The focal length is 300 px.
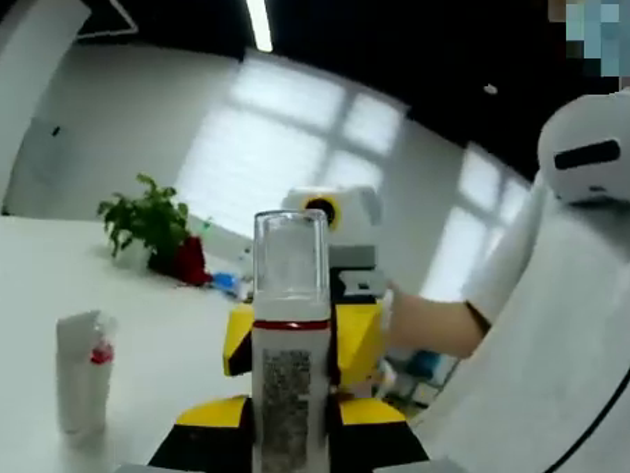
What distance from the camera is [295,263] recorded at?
10.7 cm

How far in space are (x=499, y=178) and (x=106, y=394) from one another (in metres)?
3.518

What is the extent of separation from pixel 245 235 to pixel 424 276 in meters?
1.698

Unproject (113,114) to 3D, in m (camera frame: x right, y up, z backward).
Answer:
(-2.010, 1.332, -2.339)

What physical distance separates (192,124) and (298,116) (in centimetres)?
98.4

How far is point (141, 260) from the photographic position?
0.987m

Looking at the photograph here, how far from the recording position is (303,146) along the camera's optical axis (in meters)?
2.562

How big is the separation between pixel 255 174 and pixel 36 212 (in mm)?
2587

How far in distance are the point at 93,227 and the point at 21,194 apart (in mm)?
2455

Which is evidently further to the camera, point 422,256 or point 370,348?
point 422,256

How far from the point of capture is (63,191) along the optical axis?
225.8 cm

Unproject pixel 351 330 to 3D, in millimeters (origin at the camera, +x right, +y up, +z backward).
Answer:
(15, -37, -113)

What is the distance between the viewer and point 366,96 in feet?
8.631

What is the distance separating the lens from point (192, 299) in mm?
965

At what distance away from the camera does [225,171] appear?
8.156 ft

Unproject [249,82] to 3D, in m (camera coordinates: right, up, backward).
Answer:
(-0.574, 1.493, -2.519)

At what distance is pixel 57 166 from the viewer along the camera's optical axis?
7.355 feet

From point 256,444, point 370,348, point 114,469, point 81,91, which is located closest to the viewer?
point 256,444

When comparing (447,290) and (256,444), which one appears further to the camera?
(447,290)

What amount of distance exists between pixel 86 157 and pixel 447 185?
3.653m

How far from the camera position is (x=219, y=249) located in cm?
246.2

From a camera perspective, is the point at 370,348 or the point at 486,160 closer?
the point at 370,348

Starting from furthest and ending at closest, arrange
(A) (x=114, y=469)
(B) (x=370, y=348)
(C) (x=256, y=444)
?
1. (A) (x=114, y=469)
2. (B) (x=370, y=348)
3. (C) (x=256, y=444)
